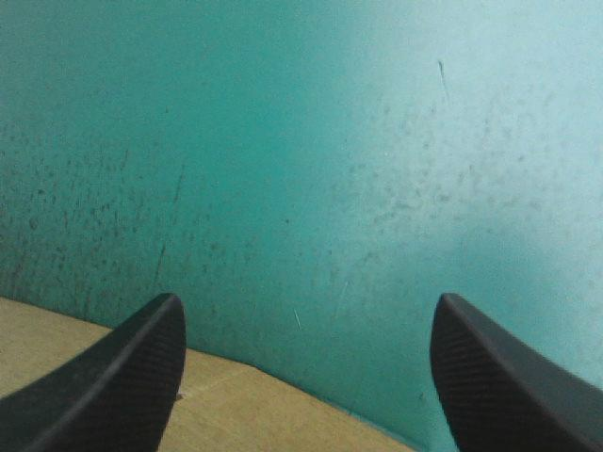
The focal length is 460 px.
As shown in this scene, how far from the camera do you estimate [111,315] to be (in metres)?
0.311

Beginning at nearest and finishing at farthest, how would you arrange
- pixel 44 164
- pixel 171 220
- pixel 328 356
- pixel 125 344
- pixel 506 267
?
pixel 125 344 < pixel 506 267 < pixel 328 356 < pixel 171 220 < pixel 44 164

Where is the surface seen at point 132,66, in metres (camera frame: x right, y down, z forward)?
(-0.113, -0.092, 0.314)

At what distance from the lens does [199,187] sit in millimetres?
290

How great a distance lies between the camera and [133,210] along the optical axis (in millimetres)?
308

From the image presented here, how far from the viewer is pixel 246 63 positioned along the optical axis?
0.922ft

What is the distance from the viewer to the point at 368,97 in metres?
0.251

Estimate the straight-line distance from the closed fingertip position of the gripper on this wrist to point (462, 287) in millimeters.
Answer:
131

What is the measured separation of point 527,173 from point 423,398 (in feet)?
0.395

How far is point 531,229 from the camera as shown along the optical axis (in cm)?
21.8

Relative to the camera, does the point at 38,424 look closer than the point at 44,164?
Yes

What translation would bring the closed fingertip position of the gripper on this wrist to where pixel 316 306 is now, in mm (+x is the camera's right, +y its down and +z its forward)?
(7, 24, 134)

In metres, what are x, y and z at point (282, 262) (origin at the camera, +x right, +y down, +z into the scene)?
(-0.011, 0.033, 0.266)

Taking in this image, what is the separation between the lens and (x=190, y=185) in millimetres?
292

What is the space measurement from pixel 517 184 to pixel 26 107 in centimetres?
33.9

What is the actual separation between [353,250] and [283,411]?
0.288 feet

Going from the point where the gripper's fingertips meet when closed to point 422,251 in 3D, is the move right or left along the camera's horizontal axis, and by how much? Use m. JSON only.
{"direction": "right", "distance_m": 0.060}

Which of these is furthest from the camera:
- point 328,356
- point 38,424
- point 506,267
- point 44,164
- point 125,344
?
point 44,164

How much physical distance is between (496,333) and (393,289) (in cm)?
14.5

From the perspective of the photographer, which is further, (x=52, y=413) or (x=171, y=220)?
(x=171, y=220)

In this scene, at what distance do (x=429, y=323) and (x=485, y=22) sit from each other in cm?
15.1

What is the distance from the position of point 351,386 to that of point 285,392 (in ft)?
0.116

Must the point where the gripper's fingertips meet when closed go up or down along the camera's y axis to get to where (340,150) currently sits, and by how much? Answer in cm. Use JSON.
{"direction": "up", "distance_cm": 6.2}

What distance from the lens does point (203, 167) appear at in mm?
289

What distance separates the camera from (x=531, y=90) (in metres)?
0.221

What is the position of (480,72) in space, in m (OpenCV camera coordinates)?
(0.088, -0.065, 0.230)

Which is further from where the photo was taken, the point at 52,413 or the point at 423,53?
the point at 423,53
